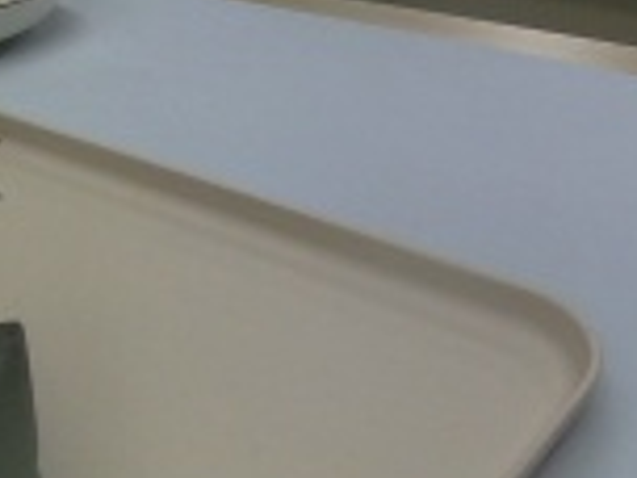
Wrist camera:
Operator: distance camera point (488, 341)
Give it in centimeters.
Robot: Point (488, 341) sits about 26.8 centimeters away.
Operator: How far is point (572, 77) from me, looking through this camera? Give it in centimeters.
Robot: Maybe 45.6 centimeters.
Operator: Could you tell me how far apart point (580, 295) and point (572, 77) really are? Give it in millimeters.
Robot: Roughly 198 millimeters.
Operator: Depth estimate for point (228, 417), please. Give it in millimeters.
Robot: Point (228, 417) sits about 248 millimeters away.
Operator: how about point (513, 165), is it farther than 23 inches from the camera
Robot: no
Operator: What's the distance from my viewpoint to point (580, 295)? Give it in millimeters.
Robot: It's roughly 290 millimeters from the lens.
